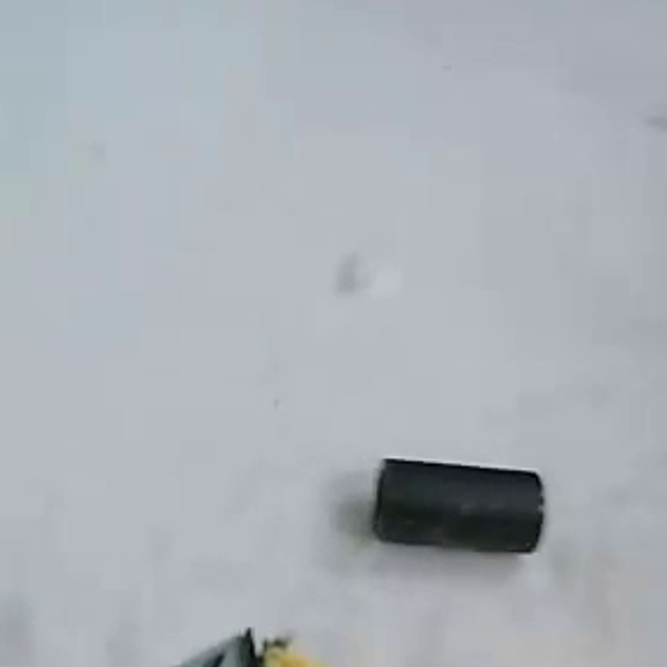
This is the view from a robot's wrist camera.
From this photo, how wide is the sleeve at (459, 506) in centimetres?
=> 1.9cm.
Checking: how far is the sleeve at (459, 506) from my camera right now in centimetres?
=> 22.9cm.
What's the overall length of the sleeve at (459, 506) in centimetres?
=> 3.7cm.
